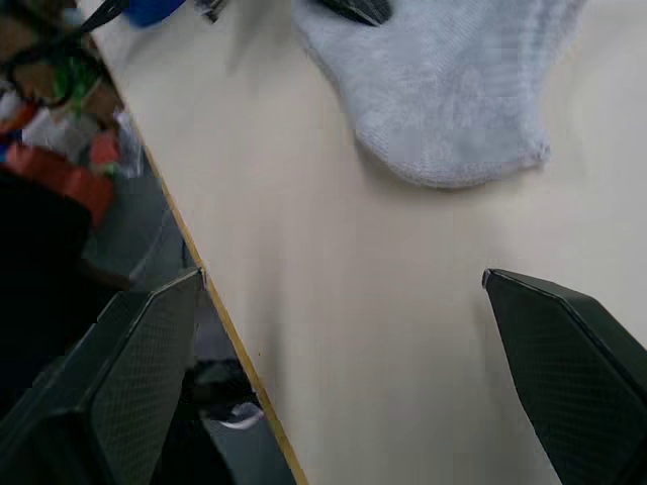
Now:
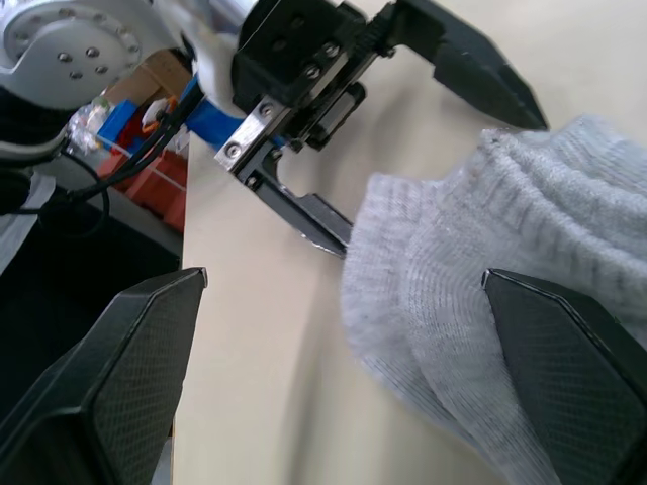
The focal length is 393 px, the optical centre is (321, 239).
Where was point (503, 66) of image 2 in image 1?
out of view
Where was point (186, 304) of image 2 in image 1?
on the gripper
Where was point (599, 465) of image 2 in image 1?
on the gripper
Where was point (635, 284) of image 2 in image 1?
out of view
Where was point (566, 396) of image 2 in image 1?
on the gripper
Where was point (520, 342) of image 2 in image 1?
on the gripper
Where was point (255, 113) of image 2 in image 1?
out of view
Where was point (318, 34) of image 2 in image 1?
out of view
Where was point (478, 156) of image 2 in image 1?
out of view
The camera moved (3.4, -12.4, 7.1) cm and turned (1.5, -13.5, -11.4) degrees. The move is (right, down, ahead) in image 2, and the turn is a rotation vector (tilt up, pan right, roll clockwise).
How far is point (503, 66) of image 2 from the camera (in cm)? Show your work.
Match in image 1: out of view, so can't triangulate
Depth by eye ~ 12.9 cm
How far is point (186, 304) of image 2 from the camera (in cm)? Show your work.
Match in image 1: it moves with the camera, so can't triangulate
Depth by eye ~ 8.9 cm
